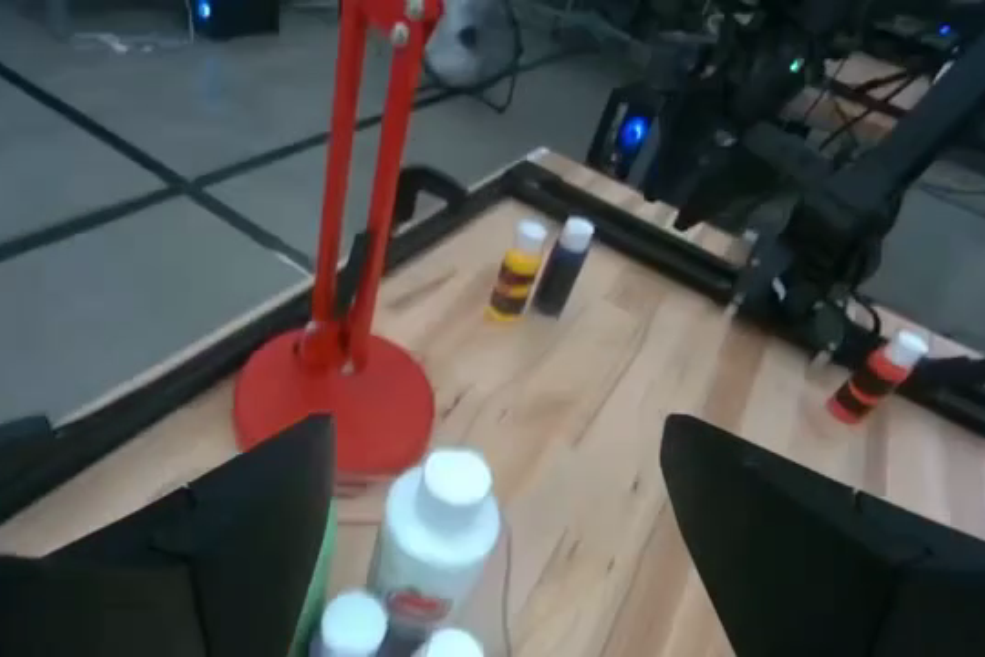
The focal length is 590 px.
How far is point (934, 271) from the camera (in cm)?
278.8
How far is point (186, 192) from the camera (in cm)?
212.0
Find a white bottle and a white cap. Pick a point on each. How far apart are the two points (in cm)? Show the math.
White bottle: pixel (440, 528), depth ~ 23.4 cm
White cap: pixel (354, 623), depth ~ 24.2 cm
Gap across the image ~ 5.5 cm
Depth gap = 24.2 - 23.4 = 0.8 cm
Total distance = sqrt(gap across the image**2 + depth gap**2) = sqrt(5.5**2 + 0.8**2) = 5.6 cm
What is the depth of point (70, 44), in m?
2.822
